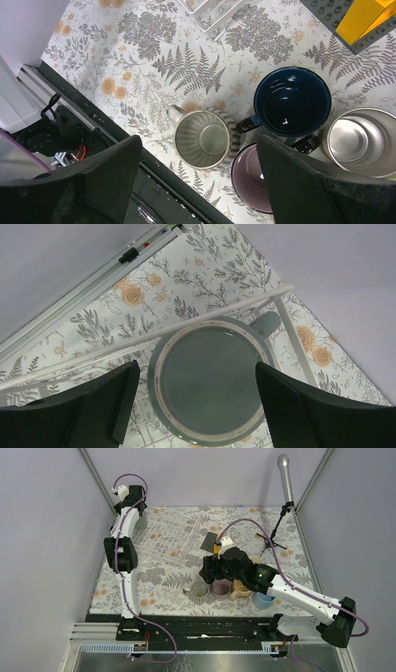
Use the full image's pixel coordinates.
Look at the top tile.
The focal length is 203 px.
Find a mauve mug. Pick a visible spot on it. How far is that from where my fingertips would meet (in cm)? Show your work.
Where the fingertips would meet: at (198, 139), depth ≈ 14.9 cm
Mauve mug: at (249, 179), depth ≈ 29.8 cm
Ahead = object depth − fingertip depth = 29.8 − 14.9 = 14.9 cm
Right of the fingertips ≈ 7.4 cm
Down from the fingertips ≈ 7.8 cm
Total distance = √(ahead² + right² + down²) = √(14.9² + 7.4² + 7.8²) = 18.4 cm
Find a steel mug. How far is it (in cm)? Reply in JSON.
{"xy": [357, 140], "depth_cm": 29.1}
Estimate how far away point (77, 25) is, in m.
0.51
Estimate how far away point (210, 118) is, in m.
0.36
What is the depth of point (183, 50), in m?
0.40
